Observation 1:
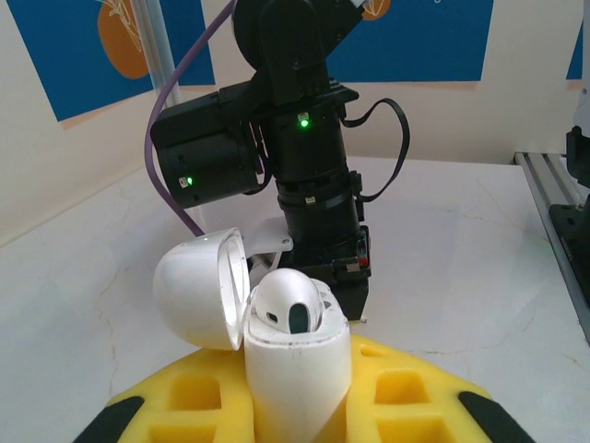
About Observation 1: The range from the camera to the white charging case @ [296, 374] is 0.059 meters.
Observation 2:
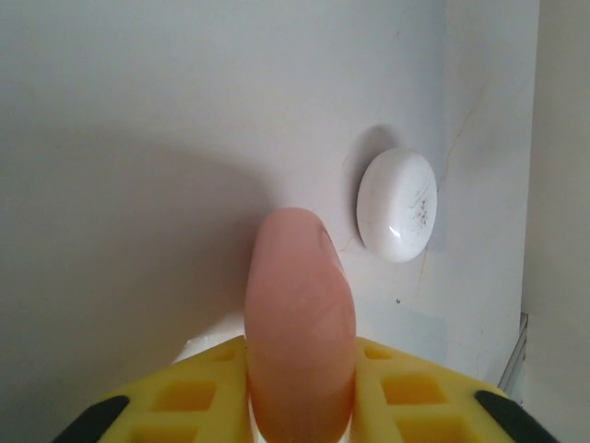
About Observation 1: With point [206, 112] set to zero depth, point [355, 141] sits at 0.517 meters.
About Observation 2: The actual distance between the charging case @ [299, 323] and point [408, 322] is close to 0.167 meters.
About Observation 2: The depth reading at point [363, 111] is 0.148 meters.
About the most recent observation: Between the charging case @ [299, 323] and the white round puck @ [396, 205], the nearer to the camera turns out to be the charging case.
